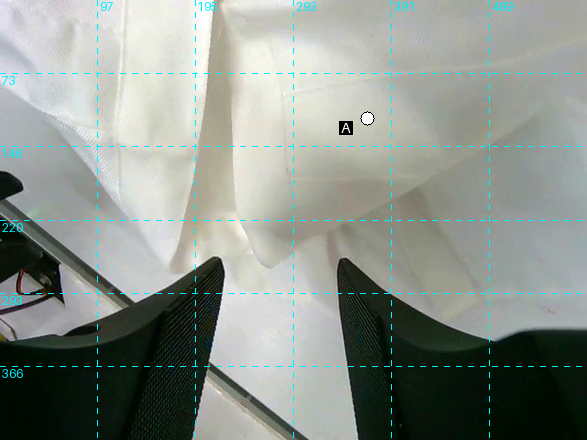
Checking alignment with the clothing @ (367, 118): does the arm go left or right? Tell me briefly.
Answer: Looks like right.
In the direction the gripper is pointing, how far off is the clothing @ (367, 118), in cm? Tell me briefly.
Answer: Looks like 4.2 centimeters.
